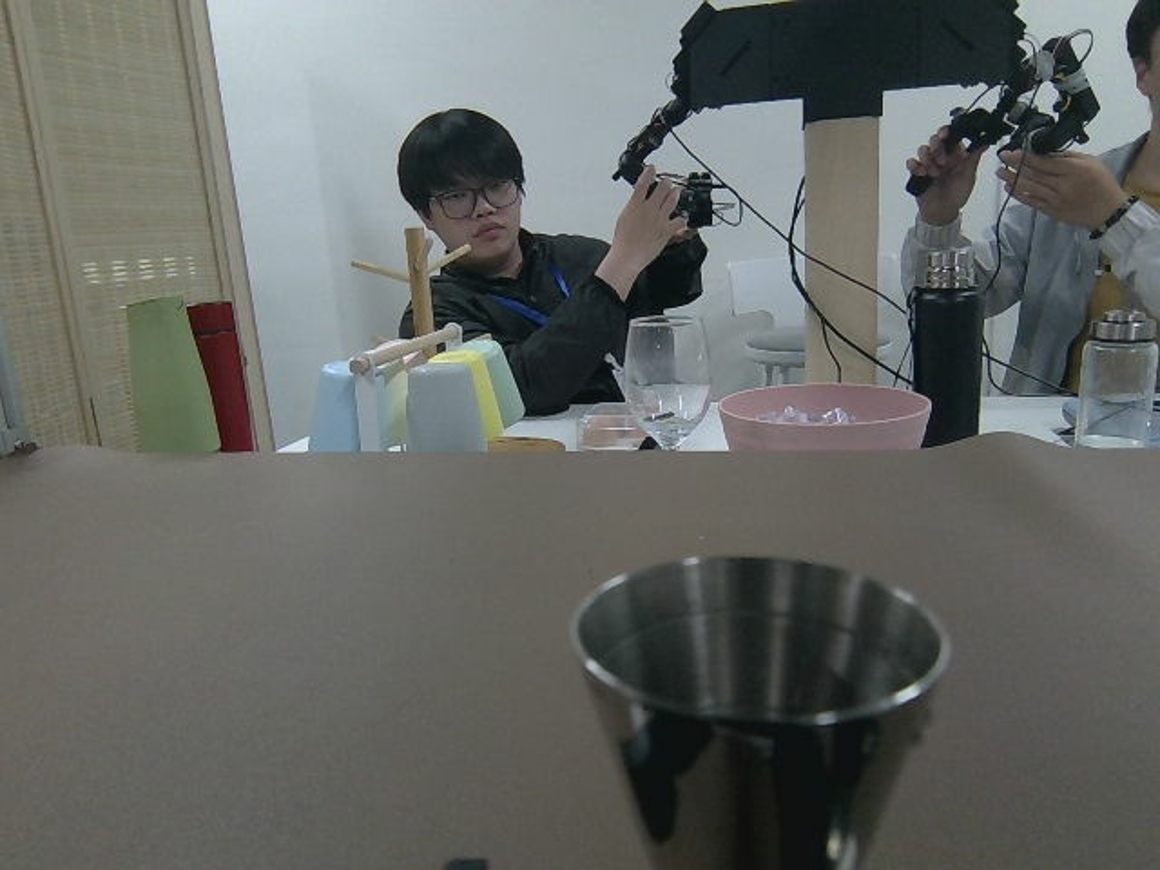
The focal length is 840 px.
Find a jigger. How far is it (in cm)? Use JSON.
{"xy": [758, 687], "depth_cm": 13.0}
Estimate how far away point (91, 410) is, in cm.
155.3
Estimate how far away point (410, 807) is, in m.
0.260
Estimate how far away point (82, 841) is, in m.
0.254
